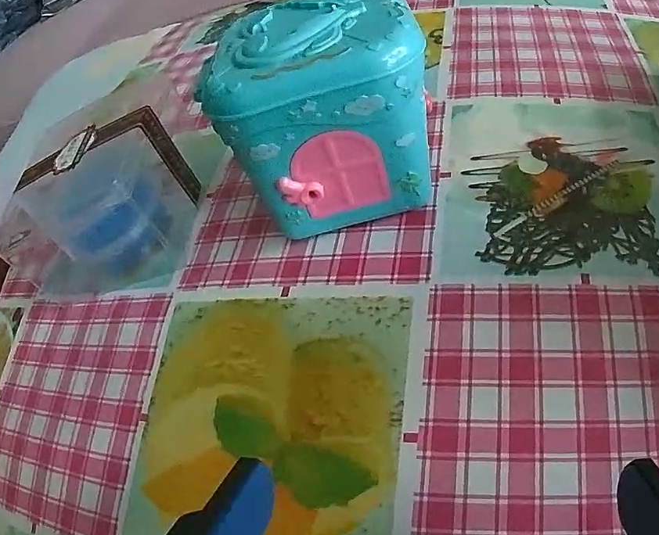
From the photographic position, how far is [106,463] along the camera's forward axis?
18.7 cm

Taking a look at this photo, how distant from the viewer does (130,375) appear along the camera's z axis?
0.686 feet

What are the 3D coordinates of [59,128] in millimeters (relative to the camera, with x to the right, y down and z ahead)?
(-167, -87, 251)

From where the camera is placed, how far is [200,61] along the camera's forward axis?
0.373m

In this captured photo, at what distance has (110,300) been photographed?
0.798 ft

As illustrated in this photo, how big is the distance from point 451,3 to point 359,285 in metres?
0.262

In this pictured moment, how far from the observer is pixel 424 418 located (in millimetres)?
158

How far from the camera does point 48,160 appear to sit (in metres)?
0.230

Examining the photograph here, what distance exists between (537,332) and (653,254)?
64mm

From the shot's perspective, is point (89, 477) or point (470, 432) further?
point (89, 477)

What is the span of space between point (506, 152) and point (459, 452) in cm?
14.5

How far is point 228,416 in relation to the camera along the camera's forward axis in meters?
0.181

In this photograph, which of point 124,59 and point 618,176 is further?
point 124,59

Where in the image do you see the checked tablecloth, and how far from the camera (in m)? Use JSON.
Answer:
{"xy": [523, 359], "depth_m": 0.159}

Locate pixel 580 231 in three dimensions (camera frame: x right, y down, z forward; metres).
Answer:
(0.104, -0.018, 0.182)

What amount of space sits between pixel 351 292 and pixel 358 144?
60 millimetres

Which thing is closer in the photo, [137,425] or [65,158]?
[137,425]

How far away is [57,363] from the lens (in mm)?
232
